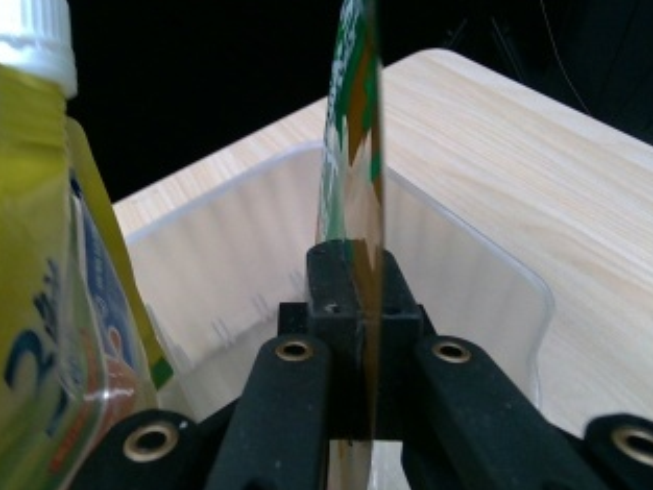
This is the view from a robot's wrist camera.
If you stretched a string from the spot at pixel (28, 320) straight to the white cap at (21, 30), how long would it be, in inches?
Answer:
About 2.2 in.
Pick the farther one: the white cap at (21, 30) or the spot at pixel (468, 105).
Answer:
The spot at pixel (468, 105).
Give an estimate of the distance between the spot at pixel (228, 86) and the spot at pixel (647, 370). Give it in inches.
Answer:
About 29.7 in.
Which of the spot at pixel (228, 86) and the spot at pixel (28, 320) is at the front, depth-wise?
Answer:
The spot at pixel (28, 320).
